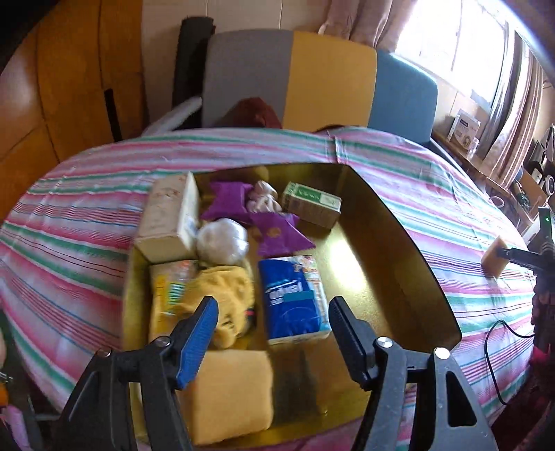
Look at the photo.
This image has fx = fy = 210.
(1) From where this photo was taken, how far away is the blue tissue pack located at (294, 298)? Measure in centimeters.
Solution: 16.3 centimeters
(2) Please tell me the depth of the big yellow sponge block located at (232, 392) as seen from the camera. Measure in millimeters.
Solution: 106 millimeters
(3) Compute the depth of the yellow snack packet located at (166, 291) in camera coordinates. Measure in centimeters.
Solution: 16.6 centimeters
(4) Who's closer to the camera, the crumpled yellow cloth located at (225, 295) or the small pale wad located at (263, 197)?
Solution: the crumpled yellow cloth
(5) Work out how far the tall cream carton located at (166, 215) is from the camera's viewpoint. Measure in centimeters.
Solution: 18.7 centimeters
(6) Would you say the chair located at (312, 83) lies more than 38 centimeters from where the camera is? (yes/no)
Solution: yes
